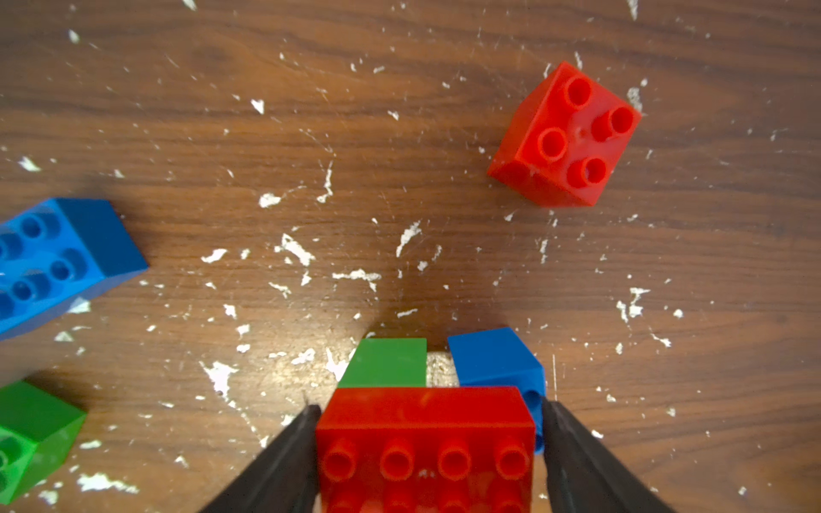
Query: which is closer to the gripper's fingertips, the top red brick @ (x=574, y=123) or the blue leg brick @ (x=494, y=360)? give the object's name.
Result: blue leg brick
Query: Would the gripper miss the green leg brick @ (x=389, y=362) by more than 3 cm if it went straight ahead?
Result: No
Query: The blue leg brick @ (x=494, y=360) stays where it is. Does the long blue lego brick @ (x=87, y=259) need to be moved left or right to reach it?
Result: right
